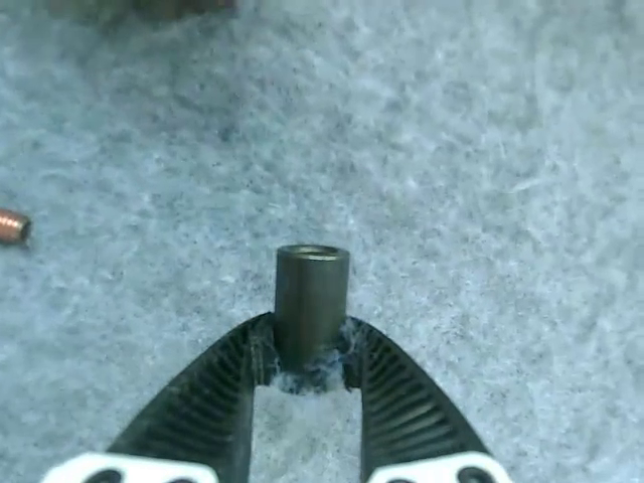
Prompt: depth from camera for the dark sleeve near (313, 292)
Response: 3.9 inches from the camera.

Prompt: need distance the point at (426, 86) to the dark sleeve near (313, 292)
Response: My estimate is 3.5 inches.

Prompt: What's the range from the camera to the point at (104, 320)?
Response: It's about 6.0 inches away.

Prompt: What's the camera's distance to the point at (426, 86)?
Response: 6.0 inches or so.

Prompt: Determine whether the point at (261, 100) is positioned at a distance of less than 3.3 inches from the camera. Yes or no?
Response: no

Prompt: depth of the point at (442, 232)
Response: 6.1 inches or so.

